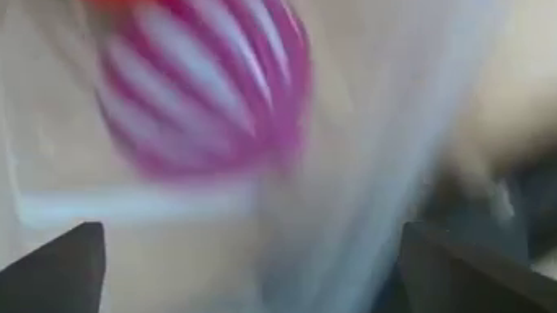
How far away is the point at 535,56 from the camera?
219 millimetres

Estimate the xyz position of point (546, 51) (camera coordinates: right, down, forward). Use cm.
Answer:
(10.4, -4.1, 22.0)

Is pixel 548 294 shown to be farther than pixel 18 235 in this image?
No

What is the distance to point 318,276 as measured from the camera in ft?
0.862

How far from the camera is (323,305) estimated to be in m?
0.236

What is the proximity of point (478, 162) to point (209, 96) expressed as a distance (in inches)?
5.79

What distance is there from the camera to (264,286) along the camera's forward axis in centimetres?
25.1

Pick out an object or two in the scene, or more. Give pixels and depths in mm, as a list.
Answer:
- purple-and-white striped ball (202, 79): 120 mm

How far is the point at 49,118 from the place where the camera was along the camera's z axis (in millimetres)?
154

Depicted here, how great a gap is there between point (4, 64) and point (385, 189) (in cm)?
16.2

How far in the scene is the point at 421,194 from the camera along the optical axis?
250 millimetres

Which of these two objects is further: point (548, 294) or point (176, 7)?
point (176, 7)

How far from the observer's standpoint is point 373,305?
0.215 metres

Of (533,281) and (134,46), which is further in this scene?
(134,46)

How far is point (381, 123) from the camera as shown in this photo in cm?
21.0

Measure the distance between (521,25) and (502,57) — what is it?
0.013 meters

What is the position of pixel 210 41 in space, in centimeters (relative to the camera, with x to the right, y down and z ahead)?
(-1.5, -2.6, 11.8)
